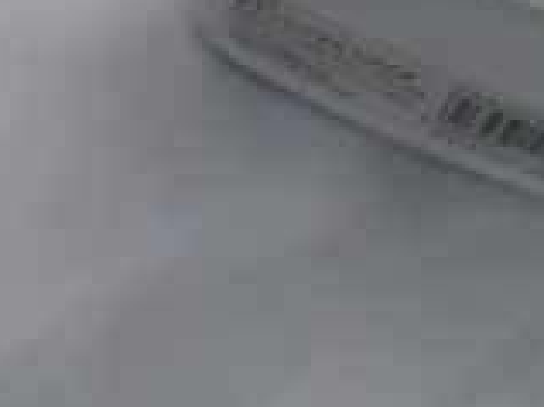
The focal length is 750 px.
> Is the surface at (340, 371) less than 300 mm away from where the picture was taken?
yes
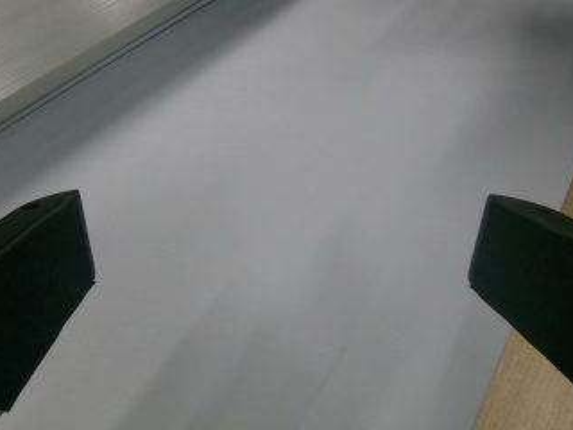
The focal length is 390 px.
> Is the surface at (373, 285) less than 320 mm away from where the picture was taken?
yes
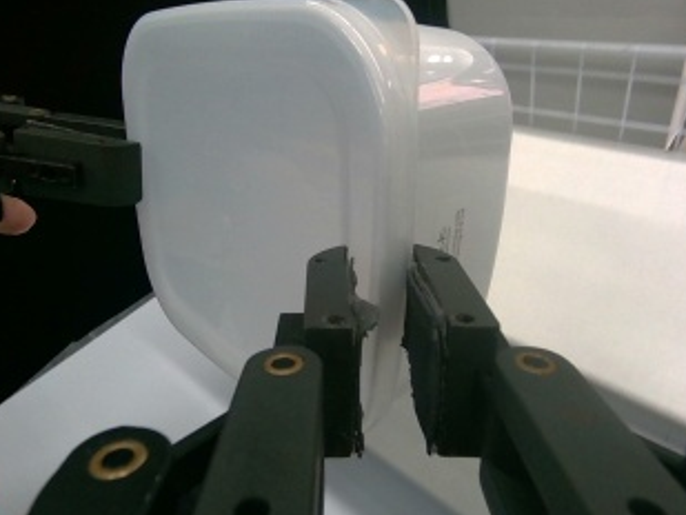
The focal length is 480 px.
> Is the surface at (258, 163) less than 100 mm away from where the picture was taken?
no
